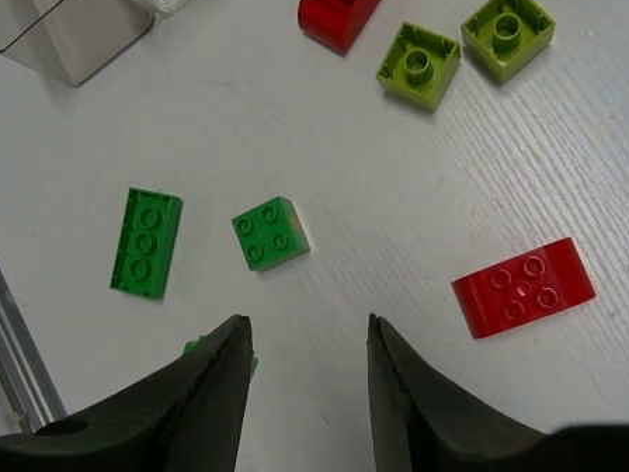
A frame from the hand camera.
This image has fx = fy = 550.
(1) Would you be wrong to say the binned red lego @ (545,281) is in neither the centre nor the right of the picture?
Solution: yes
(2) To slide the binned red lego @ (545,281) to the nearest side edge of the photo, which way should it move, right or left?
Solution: right
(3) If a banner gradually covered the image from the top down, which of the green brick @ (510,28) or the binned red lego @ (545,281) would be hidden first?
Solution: the green brick
